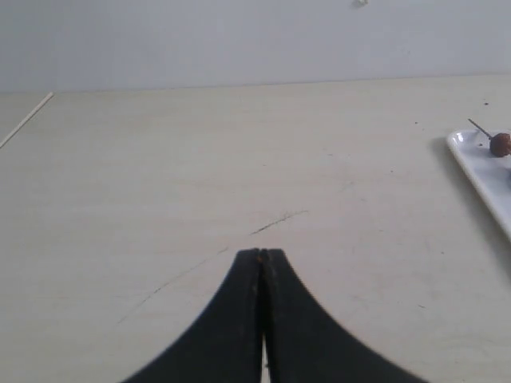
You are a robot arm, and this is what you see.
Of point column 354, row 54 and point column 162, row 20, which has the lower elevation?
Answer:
point column 354, row 54
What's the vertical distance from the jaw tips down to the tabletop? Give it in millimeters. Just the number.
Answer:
168
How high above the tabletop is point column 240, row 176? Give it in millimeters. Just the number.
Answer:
0
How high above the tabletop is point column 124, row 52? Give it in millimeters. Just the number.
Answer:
67
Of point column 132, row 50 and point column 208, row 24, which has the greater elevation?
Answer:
point column 208, row 24
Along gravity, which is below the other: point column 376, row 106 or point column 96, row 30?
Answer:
point column 376, row 106
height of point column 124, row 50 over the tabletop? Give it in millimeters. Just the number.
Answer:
70
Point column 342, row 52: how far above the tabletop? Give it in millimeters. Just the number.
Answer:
48
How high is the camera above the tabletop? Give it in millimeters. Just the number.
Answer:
263
